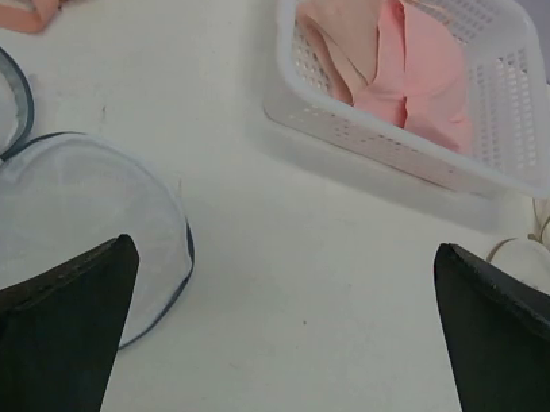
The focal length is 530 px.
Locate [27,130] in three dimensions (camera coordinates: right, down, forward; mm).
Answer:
(-168, -52, 367)

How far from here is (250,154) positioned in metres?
0.498

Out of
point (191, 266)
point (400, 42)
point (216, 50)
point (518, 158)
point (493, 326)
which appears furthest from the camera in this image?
point (518, 158)

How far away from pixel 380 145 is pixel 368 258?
11.4cm

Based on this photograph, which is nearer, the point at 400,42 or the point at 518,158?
the point at 400,42

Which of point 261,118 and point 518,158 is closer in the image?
point 261,118

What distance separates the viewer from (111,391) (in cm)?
38.2

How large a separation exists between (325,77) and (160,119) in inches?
7.37

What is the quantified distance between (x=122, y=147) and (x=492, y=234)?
44.8 cm

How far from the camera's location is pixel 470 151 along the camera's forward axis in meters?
0.624

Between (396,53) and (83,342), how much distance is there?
0.498 m

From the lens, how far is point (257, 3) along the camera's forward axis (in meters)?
0.556

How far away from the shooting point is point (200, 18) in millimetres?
514

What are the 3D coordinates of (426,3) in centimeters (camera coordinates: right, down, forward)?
(18.3, -24.5, 62.1)

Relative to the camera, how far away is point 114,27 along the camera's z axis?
1.527 ft

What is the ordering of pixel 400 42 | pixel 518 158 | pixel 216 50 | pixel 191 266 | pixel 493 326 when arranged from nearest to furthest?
pixel 493 326
pixel 191 266
pixel 216 50
pixel 400 42
pixel 518 158

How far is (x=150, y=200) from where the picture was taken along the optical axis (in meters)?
0.417

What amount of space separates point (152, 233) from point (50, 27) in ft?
0.628

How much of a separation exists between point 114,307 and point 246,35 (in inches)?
17.57

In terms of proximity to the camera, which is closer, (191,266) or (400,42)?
(191,266)

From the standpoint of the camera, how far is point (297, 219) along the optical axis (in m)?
0.503

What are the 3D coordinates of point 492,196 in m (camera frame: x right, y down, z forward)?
(0.278, -0.012, 0.659)

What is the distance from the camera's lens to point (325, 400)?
0.461m
